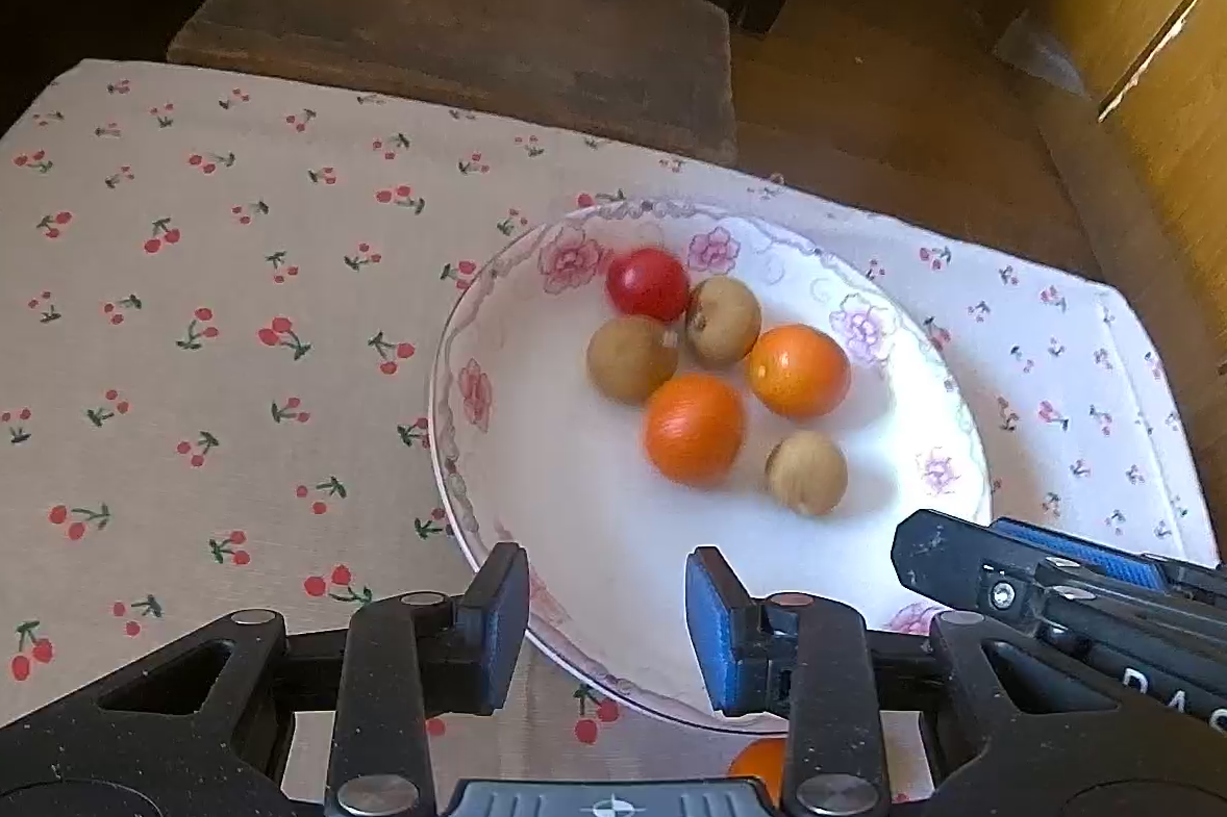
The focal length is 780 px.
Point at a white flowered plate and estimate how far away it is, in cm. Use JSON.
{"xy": [511, 432], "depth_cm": 23.5}
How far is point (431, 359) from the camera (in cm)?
25.7
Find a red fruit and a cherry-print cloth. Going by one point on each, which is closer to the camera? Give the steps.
Red fruit: pixel (647, 283), depth ≈ 26.0 cm
Cherry-print cloth: pixel (95, 359), depth ≈ 21.6 cm
Compare the depths: 21.6 < 26.0
Closer to the camera: cherry-print cloth
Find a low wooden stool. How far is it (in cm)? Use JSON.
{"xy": [459, 26], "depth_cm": 35.5}
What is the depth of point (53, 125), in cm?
26.0
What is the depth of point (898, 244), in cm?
34.6
